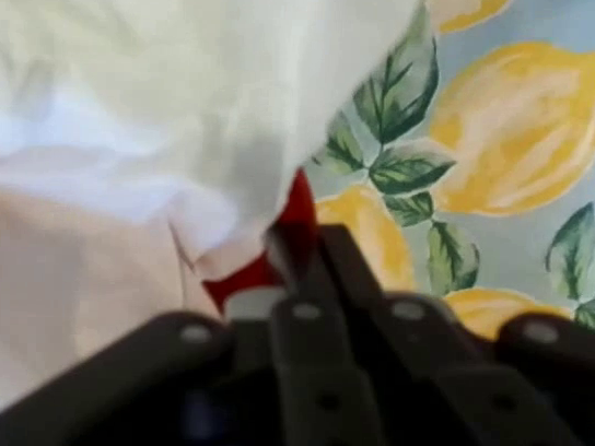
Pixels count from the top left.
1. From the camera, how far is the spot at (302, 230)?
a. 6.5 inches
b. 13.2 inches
a.
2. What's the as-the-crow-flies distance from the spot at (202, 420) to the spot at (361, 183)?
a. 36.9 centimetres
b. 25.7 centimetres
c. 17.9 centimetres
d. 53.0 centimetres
b.
